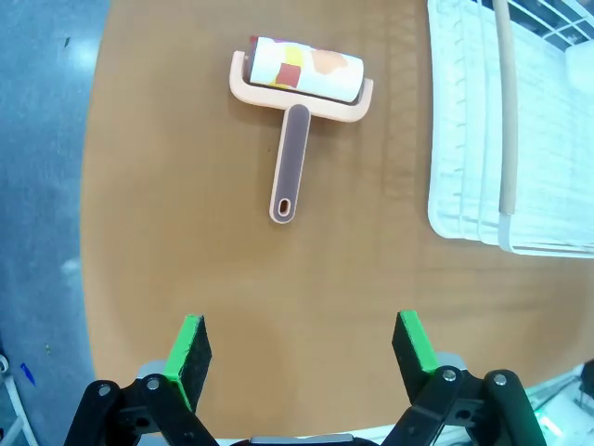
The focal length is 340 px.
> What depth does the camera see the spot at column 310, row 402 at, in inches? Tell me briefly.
The spot at column 310, row 402 is at a depth of 14.5 inches.
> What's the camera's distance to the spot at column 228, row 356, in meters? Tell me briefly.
The depth of the spot at column 228, row 356 is 0.342 meters.
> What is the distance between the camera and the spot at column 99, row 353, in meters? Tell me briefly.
From the viewpoint of this photo, the spot at column 99, row 353 is 0.314 meters away.
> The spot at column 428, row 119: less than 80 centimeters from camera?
yes
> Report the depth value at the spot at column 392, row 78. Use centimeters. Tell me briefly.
From the viewpoint of this photo, the spot at column 392, row 78 is 33.9 centimeters away.
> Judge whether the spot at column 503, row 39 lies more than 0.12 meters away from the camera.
yes
